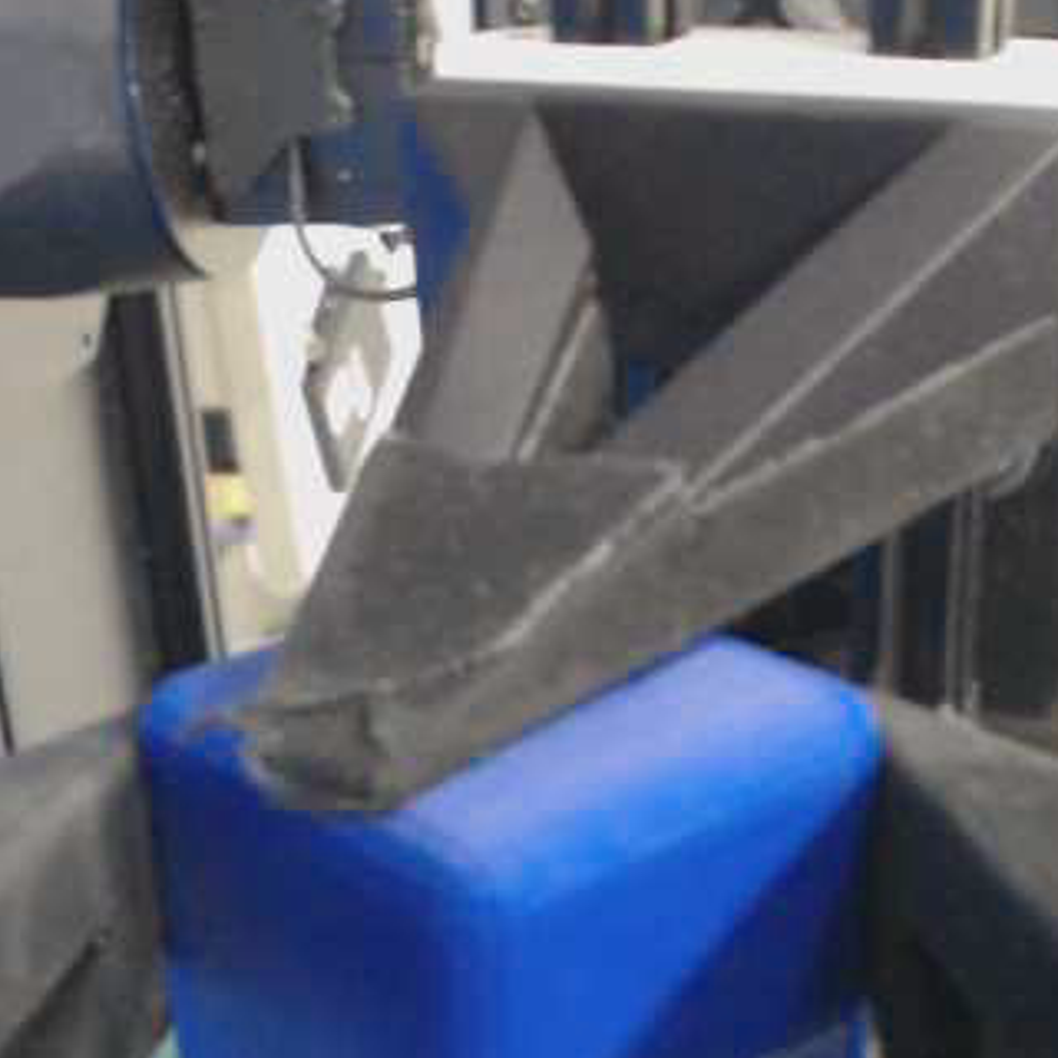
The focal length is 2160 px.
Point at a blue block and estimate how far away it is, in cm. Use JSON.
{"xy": [527, 1029], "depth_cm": 12.9}
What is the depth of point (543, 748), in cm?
13.9
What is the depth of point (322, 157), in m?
0.56
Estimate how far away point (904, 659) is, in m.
0.22
